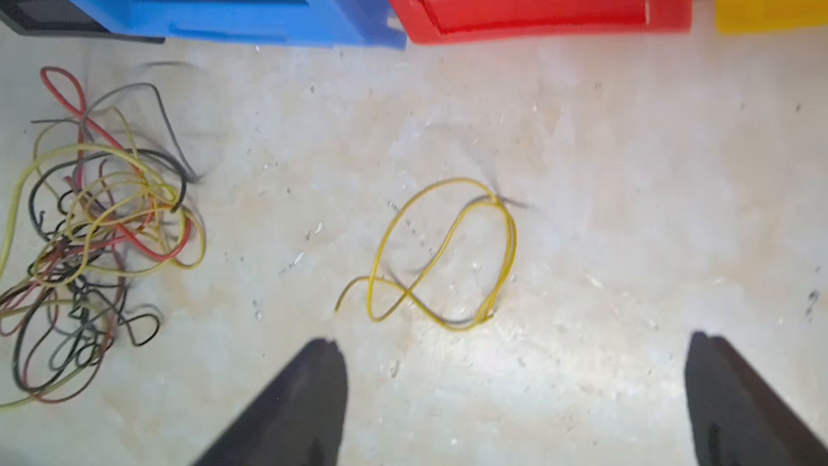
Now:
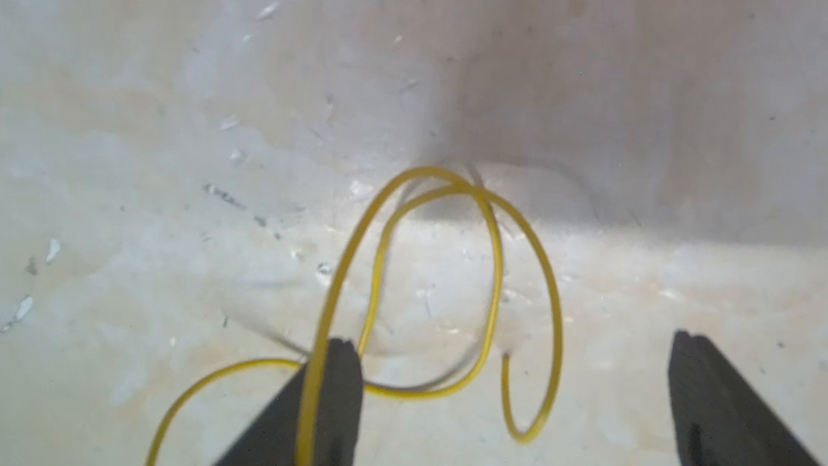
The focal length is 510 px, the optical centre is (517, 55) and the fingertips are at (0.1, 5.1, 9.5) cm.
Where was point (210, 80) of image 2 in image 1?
[400, 152]
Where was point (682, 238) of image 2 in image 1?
[599, 252]
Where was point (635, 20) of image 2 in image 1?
[575, 139]
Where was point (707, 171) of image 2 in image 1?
[610, 215]
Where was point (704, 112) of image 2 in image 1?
[607, 185]
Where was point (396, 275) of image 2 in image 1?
[461, 255]
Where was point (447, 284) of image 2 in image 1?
[484, 265]
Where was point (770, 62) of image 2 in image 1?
[636, 163]
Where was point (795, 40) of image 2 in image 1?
[646, 153]
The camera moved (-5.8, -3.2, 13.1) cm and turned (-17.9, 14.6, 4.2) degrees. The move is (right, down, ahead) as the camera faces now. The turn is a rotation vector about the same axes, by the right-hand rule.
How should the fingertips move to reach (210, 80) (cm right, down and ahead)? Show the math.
Same point in image 1: (400, 152)
Lens distortion: small, but non-square pixels can throw off triangulation
Estimated depth: about 11.2 cm
Right of the camera = (x - centre x) * depth / focal length = (210 - 517) * 11.2 / 510 = -6.7 cm
Down from the camera = (y - centre y) * depth / focal length = (80 - 55) * 11.2 / 510 = 0.5 cm
From the fingertips = (right, down, depth) - fingertips = (-6.7, 0.5, 11.2) - (0.1, 5.1, 9.5) = (-6.8, -4.6, 1.7) cm
Between the fingers? no
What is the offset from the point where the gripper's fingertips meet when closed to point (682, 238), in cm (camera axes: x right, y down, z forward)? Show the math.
Same point in image 1: (599, 252)
Lens distortion: small
With the camera's turn undone = (599, 252) rotated by (17.9, -14.6, -4.2) degrees = (474, 81)
Disparity in x = 474 - 682 = -208 px
Pixels from centre = 474 - 517 = -43 px
Depth = (focal length * move right - pixels from centre * move ahead) / disparity = (510 * (-5.8) - (-43) * 13.1) / (-208) = (-2958 - (-563.3)) / (-208) = -2394.7 / (-208) = 11.5 cm
Right of the camera: about 3.7 cm
Down from the camera: about 3.8 cm
From the fingertips = (right, down, depth) - fingertips = (3.7, 3.8, 11.5) - (0.1, 5.1, 9.5) = (3.6, -1.3, 2.0) cm
Between the fingers? no
